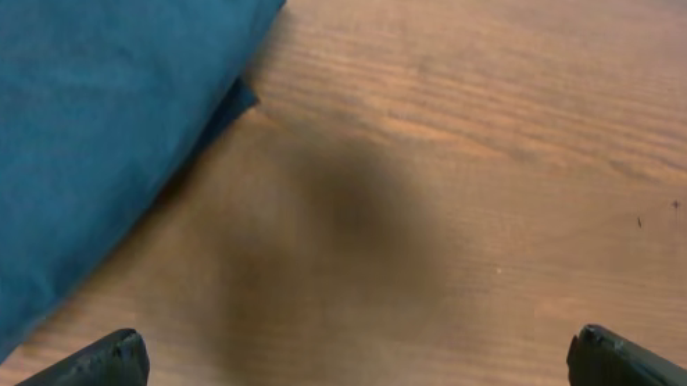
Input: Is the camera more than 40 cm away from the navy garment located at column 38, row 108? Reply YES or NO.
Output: NO
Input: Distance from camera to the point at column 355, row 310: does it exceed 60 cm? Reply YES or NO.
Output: NO
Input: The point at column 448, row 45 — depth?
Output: 35.5 cm
